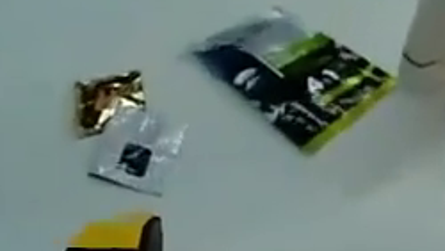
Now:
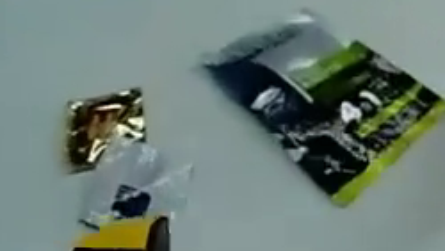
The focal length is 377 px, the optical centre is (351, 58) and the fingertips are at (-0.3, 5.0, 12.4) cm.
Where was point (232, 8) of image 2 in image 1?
[213, 6]
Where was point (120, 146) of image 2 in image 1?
[124, 115]
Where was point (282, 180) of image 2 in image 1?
[260, 137]
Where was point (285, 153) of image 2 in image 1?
[263, 116]
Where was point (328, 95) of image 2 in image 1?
[296, 72]
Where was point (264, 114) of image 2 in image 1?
[244, 87]
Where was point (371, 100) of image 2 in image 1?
[331, 76]
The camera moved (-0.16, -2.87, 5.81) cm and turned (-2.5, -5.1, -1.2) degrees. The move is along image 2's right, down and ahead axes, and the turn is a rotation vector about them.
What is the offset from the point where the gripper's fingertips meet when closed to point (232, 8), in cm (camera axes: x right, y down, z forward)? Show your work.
Same point in image 1: (213, 6)
Lens distortion: small
Corrected for the turn = (213, 6) rotated by (2.5, 5.1, 1.2) degrees = (250, -12)
Shift in y = -12 - 8 = -20 px
Pixels from centre = -12 - 58 = -70 px
Depth = (focal length × move down - pixels from centre × move ahead) / shift = (377 × (-2.87) - (-70) × 5.81) / (-20) = (-1081.99 - (-406.7)) / (-20) = -675.29 / (-20) = 33.8 cm
Right of the camera ≈ -11.2 cm
Down from the camera ≈ -4.7 cm
Offset = (right, down, depth) - fingertips = (-11.2, -4.7, 33.8) - (-0.3, 5.0, 12.4) = (-10.9, -9.7, 21.4) cm
Between the fingers? no
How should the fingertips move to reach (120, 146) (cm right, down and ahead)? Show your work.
Same point in image 1: (124, 115)
Lens distortion: too large to triangulate
Depth by eye ≈ 20.9 cm
Right of the camera ≈ -15.2 cm
Down from the camera ≈ 5.8 cm
Offset = (right, down, depth) - fingertips = (-15.2, 5.8, 20.9) - (-0.3, 5.0, 12.4) = (-14.9, 0.8, 8.5) cm
Between the fingers? no
